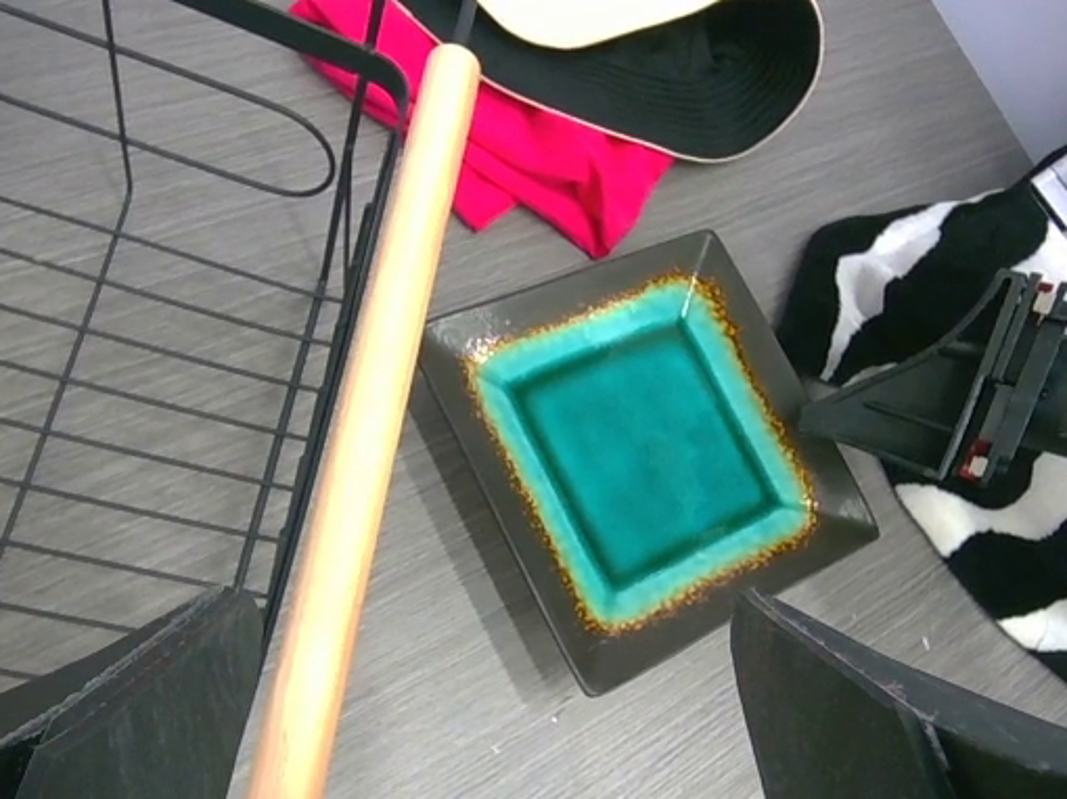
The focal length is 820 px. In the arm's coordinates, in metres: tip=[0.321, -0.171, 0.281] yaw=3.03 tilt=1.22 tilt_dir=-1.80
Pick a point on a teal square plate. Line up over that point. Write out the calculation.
Teal square plate: at (620, 398)
Where the gripper would land: (337, 718)
Error right in the picture ~ 0.139 m
Error up in the picture ~ 0.171 m
Picture right, in the arm's axes = (cos(yaw), sin(yaw)) = (cos(3.03), sin(3.03)) = (-0.994, 0.111)
Picture up, in the arm's axes = (-sin(yaw), cos(yaw)) = (-0.111, -0.994)
Move = error right * picture right + error up * picture up = 0.139 * (-0.994, 0.111) + 0.171 * (-0.111, -0.994) = (-0.157, -0.155) m
Goal = tip + move = (0.321, -0.171) + (-0.157, -0.155) = (0.164, -0.326) m
Length of the move = sqrt((-0.157)**2 + (-0.155)**2) = 0.221 m
Lined up to begin with (within 0.02 m)? 0.221 >= 0.02, so no
